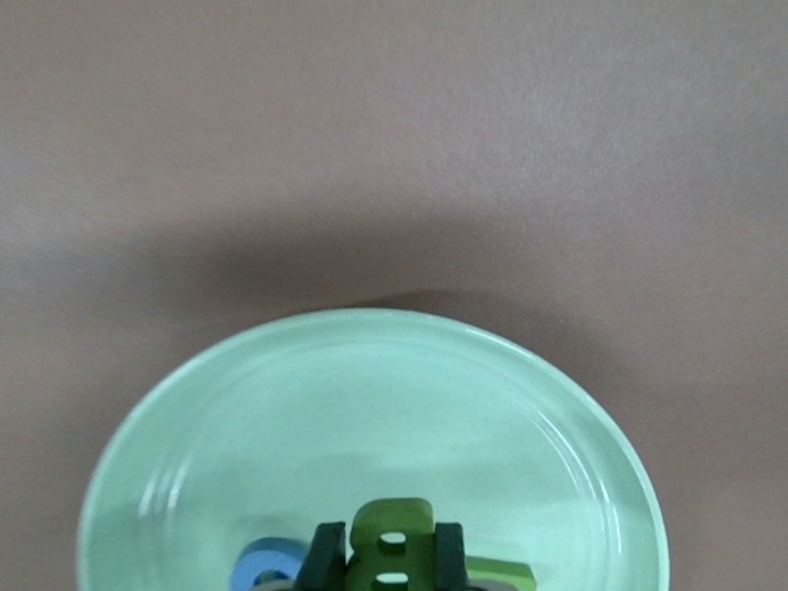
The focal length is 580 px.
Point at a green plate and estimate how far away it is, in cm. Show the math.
Location: (312, 416)
Edges: (94, 474), (645, 474)
Span in the image = 645 - 94 = 551 px
True span ≈ 17.5 cm
Depth = focal length * true span / span in the image = 580 * 17.5 / 551 = 18.4 cm
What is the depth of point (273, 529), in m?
0.213
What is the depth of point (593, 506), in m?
0.204
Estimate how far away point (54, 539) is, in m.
0.221
